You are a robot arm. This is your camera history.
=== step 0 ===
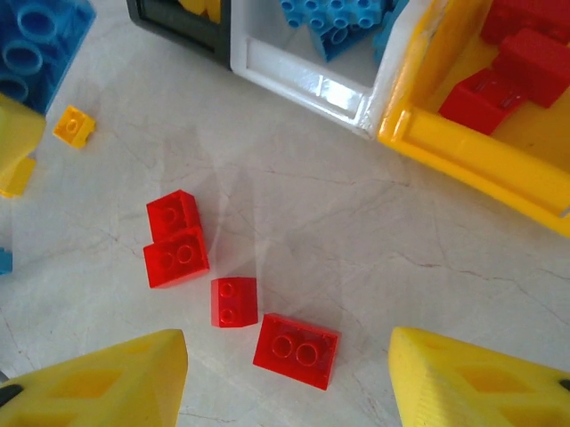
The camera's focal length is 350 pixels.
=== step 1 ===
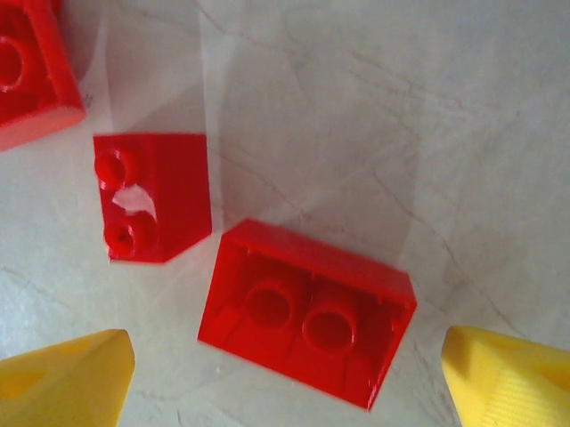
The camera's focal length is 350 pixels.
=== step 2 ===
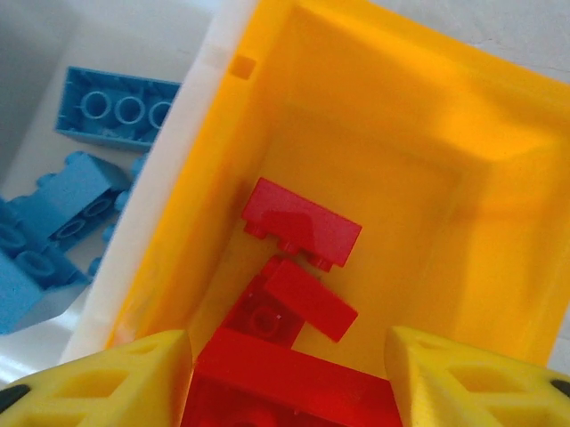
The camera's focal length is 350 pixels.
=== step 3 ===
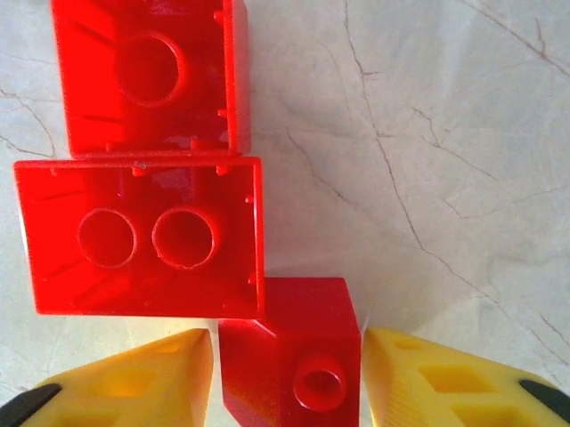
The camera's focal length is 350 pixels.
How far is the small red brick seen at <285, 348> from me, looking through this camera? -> Roughly 2.7 in.
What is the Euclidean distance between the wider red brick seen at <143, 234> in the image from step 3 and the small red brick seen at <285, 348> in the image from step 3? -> They're about 1.4 in apart.
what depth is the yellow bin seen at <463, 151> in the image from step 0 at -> It's roughly 7.4 in from the lens.
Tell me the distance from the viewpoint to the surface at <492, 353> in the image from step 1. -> Roughly 2.9 in from the viewpoint.
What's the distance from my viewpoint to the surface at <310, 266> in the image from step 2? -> The camera is 6.6 in from the surface at <310, 266> in the image from step 2.
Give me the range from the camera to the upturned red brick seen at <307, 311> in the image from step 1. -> It's roughly 3.4 in from the lens.
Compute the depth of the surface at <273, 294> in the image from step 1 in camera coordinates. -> It's roughly 3.5 in from the lens.
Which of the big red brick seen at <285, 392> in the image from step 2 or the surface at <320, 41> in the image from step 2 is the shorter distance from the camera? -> The big red brick seen at <285, 392> in the image from step 2 is closer to the camera.
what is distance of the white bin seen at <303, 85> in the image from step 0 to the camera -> I'd say 8.9 in.
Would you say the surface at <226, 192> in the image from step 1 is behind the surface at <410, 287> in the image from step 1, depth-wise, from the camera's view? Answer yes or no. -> yes
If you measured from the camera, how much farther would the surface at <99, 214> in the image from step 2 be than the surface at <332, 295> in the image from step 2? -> 0.9 in, approximately.
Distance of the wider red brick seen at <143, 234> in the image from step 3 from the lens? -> I'd say 2.8 in.
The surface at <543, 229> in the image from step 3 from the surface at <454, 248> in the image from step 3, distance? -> Straight line: 0.8 in.
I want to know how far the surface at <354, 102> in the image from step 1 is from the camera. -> It's about 3.7 in away.
